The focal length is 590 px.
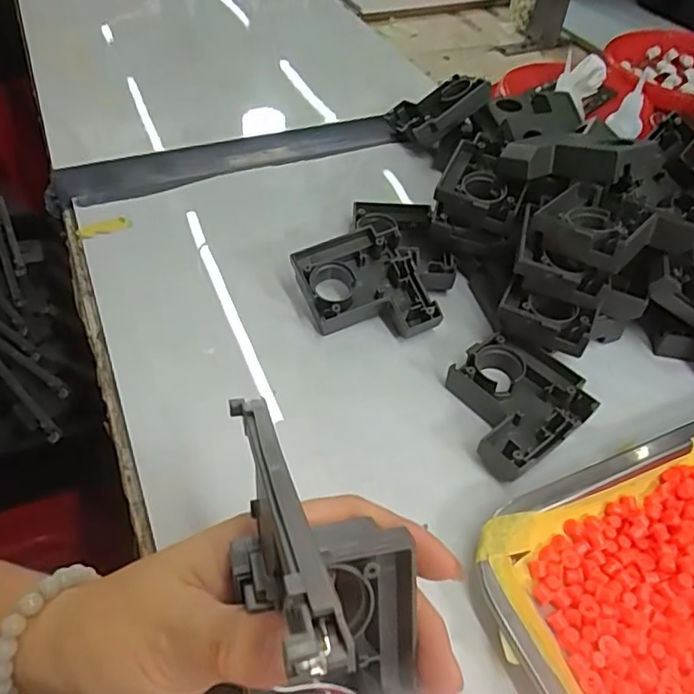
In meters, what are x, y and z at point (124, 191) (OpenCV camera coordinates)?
(-0.189, -0.132, 0.504)

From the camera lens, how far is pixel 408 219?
461 millimetres

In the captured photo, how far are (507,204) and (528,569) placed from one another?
232mm

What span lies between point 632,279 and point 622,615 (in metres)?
0.209

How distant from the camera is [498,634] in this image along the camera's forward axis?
260 mm

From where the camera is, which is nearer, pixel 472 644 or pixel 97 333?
pixel 472 644

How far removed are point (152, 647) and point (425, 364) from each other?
0.246m

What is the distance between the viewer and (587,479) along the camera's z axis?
0.311 m

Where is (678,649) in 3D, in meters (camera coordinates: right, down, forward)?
(0.149, 0.136, 0.261)

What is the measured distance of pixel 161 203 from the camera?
477mm

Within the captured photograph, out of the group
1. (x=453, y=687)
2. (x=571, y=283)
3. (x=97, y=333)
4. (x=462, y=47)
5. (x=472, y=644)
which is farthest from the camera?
(x=462, y=47)

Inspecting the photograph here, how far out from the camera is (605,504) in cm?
31.0

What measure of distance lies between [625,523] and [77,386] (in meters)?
0.471

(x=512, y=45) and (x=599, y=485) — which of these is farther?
(x=512, y=45)

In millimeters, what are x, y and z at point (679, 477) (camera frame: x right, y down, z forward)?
(182, 71, 318)

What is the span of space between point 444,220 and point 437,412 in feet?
0.460

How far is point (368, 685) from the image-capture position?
207mm

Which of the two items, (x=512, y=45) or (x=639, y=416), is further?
(x=512, y=45)

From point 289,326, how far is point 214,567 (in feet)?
0.741

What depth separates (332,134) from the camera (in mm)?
571

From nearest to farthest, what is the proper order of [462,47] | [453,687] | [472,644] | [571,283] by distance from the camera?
[453,687] < [472,644] < [571,283] < [462,47]

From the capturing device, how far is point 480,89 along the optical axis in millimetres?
515

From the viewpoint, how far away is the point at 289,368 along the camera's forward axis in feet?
1.226
